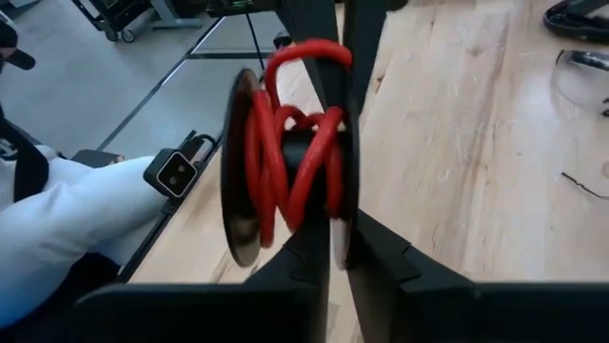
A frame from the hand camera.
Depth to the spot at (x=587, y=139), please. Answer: 26.7cm
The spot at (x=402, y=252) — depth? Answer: 7.1cm
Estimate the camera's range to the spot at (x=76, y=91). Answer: 276.3cm
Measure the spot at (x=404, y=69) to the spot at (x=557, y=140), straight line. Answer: 18.7cm
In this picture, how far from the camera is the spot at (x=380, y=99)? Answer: 38.0cm
